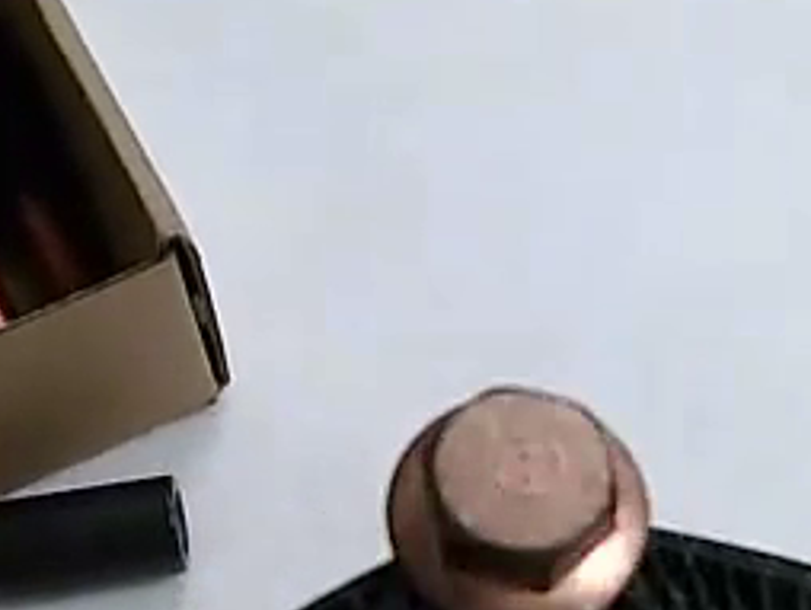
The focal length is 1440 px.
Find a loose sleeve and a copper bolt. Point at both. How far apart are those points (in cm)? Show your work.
Loose sleeve: pixel (78, 541), depth ≈ 26.1 cm
Copper bolt: pixel (522, 493), depth ≈ 11.3 cm
Difference across the image ≈ 8.4 cm
Depth difference = 26.1 - 11.3 = 14.8 cm
Distance = √(difference across the image² + depth difference²) = √(8.4² + 14.8²) = 17.0 cm
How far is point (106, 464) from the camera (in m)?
0.282
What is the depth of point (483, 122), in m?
0.330
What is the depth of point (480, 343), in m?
0.298
